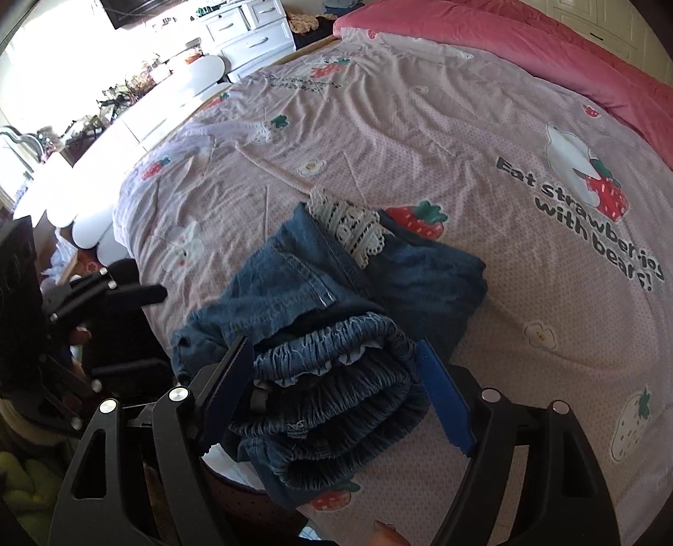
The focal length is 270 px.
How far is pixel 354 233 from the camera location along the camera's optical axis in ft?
0.67

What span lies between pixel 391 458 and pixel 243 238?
25.2 centimetres

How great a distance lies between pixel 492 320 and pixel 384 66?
52.5 cm

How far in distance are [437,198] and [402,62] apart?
0.40 metres

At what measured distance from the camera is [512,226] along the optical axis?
0.694 ft

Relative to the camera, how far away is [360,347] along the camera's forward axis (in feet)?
0.41

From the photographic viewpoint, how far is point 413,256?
0.599ft

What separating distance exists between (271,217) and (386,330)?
7.96 inches

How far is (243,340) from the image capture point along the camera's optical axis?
10.8 centimetres

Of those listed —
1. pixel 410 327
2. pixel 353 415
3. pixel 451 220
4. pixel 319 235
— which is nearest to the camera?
pixel 353 415

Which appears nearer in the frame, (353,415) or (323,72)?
(353,415)

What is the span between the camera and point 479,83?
336mm

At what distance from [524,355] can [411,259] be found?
0.11 meters

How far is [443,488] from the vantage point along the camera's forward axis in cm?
12.7

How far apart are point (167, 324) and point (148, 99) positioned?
1320mm

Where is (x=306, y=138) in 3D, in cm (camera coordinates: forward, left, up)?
(35.3, 4.4, 19.6)

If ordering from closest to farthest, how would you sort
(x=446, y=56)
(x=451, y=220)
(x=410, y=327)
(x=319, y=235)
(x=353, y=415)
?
(x=353, y=415)
(x=410, y=327)
(x=319, y=235)
(x=451, y=220)
(x=446, y=56)

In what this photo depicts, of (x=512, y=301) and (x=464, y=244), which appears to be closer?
(x=512, y=301)

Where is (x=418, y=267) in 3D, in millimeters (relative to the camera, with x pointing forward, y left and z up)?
(180, -57, 4)

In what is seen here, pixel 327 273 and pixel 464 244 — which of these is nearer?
pixel 327 273

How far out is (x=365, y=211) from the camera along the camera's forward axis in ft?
0.69

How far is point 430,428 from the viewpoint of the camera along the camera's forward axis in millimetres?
151

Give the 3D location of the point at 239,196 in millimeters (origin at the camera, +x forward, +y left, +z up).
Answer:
(319, 125, 98)
